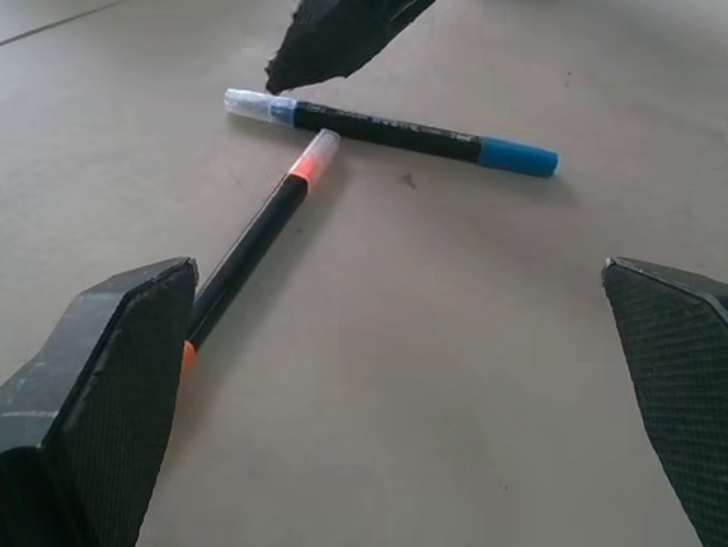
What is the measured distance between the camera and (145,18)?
28.7cm

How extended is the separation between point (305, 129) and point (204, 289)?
0.309 feet

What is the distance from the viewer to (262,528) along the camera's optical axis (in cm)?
14.2

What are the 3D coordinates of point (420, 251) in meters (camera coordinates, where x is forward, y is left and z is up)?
(0.206, -0.019, 0.008)

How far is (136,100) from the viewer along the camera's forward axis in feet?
0.805

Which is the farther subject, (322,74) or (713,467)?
(322,74)

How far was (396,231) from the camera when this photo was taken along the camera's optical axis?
21.1 centimetres

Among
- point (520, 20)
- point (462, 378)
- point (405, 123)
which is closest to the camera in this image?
point (462, 378)

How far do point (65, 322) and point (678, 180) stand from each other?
0.790 ft

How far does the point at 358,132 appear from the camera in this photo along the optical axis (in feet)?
0.794

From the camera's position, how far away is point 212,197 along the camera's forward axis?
213 millimetres

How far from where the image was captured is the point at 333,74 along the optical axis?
21.4cm

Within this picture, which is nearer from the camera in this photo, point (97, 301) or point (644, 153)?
point (97, 301)

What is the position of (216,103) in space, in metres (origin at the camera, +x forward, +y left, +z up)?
(0.250, 0.063, 0.073)

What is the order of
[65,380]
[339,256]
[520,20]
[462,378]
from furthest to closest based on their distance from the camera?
[520,20], [339,256], [462,378], [65,380]

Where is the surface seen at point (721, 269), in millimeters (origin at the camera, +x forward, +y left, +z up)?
(211, -124, 1)

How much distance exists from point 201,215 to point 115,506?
15.0cm

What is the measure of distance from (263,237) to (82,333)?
0.429ft

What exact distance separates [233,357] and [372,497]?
5.6 cm

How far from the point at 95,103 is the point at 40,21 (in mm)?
79

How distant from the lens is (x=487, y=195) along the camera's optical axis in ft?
0.749

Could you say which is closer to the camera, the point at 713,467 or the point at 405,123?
the point at 713,467

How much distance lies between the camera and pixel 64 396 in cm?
6.0
